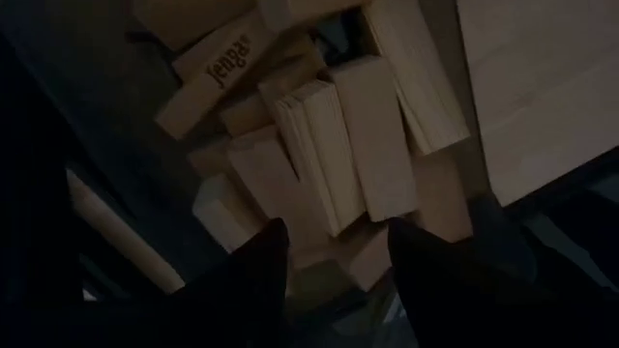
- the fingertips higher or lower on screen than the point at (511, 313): Higher.
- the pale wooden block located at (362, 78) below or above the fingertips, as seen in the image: Above.
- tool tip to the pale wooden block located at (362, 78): 2.3 inches.
